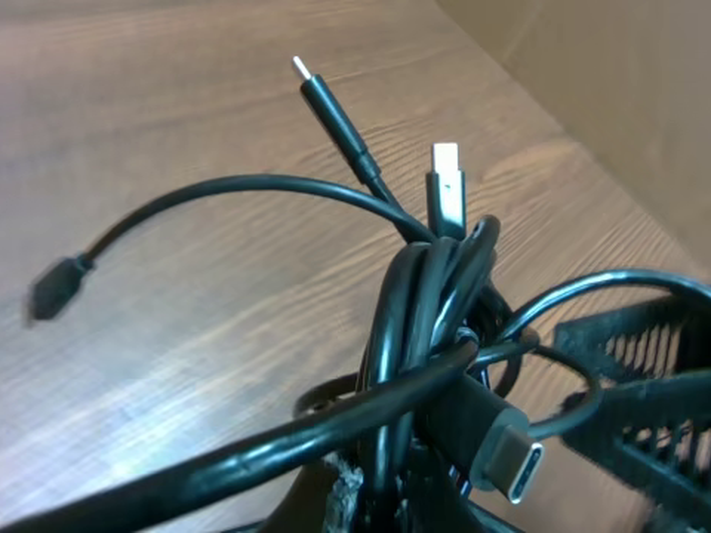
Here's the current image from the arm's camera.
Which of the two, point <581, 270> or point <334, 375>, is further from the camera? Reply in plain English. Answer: Point <581, 270>.
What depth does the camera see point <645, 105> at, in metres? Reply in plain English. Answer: Somewhere near 0.660 m.
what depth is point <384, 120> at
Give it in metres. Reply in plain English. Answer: Roughly 0.601 m from the viewpoint.
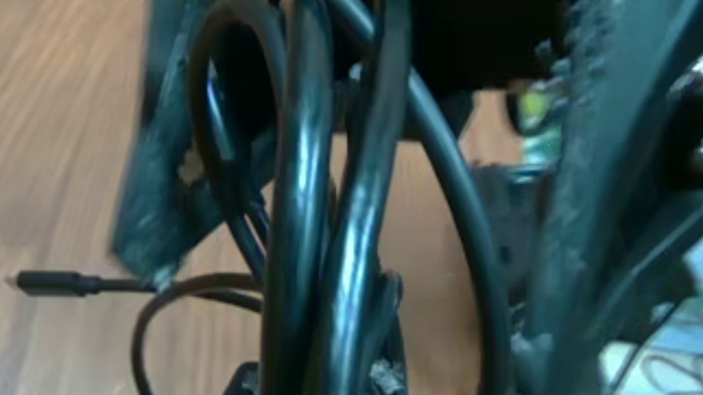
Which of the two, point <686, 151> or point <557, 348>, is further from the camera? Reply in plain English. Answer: Point <686, 151>.
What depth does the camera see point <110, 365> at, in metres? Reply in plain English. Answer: Somewhere near 0.404 m.
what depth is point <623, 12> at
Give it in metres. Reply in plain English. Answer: Roughly 0.115 m from the viewpoint.
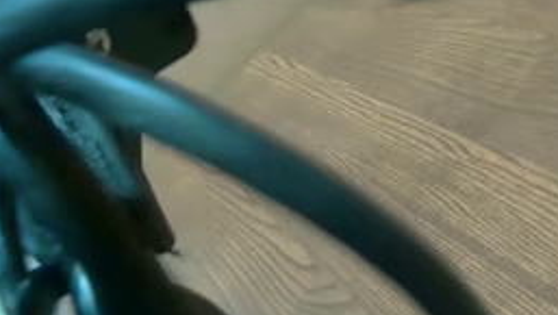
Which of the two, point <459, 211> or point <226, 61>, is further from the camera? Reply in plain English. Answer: Point <226, 61>.
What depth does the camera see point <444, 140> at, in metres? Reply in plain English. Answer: Somewhere near 0.598 m.
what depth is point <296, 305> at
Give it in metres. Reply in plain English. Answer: Roughly 0.569 m from the viewpoint.
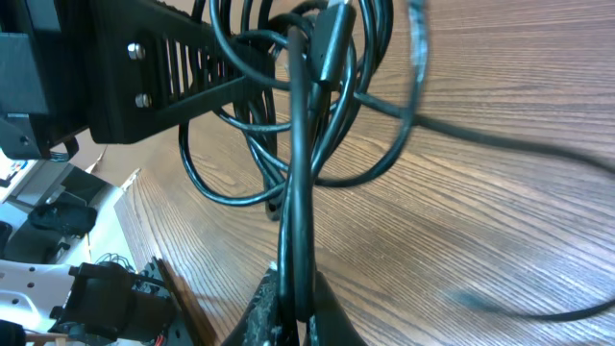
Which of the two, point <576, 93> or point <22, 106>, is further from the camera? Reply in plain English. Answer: Point <576, 93>.
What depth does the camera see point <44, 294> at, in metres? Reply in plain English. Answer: Somewhere near 0.343 m.
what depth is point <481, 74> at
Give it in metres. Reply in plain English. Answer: Roughly 0.393 m from the viewpoint.
